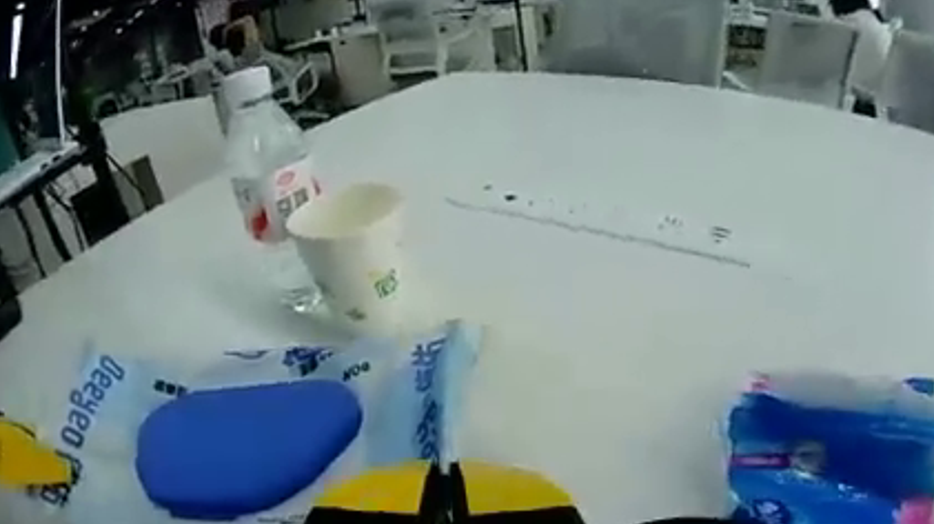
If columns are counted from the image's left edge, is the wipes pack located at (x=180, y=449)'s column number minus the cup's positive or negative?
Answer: Negative.
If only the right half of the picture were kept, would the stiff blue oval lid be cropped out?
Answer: Yes.
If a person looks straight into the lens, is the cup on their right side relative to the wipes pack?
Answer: No.
